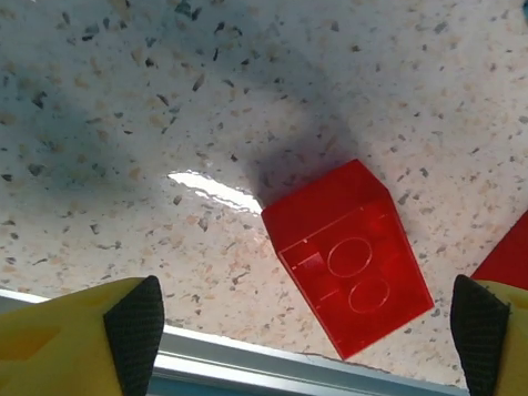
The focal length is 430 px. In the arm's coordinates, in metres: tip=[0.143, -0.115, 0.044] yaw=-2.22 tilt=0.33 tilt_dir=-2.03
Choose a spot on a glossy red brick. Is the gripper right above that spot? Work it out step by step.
Glossy red brick: at (337, 234)
Spot straight below the gripper: (288, 259)
Gap right in the image ≈ 0.012 m
Gap up in the image ≈ 0.005 m
Image right, in the arm's axes = (cos(yaw), sin(yaw)) = (cos(-2.22), sin(-2.22)) = (-0.605, -0.797)
Image up, in the arm's axes = (-sin(yaw), cos(yaw)) = (0.797, -0.605)
Move = gap right × image right + gap up × image up = 0.012 × (-0.605, -0.797) + 0.005 × (0.797, -0.605) = (-0.003, -0.013) m
Goal = tip + move = (0.143, -0.115) + (-0.003, -0.013) = (0.140, -0.128) m
Length of the move = √((-0.003)² + (-0.013)²) = 0.013 m
Lined up (within 0.02 m)? 0.013 < 0.02, so yes
